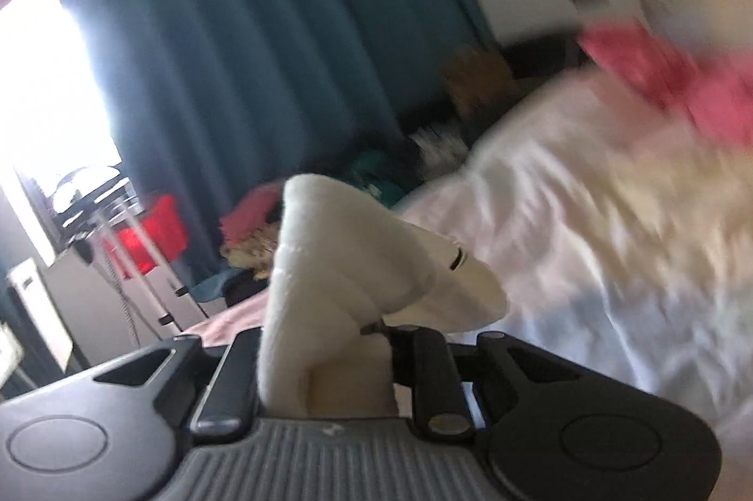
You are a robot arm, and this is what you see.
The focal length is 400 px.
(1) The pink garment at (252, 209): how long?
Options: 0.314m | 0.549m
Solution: 0.314m
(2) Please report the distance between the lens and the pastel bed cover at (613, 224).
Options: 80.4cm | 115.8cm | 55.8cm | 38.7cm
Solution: 38.7cm
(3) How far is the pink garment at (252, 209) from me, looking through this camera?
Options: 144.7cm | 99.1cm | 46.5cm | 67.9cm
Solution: 144.7cm
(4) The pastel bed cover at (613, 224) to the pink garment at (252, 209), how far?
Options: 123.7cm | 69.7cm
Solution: 123.7cm
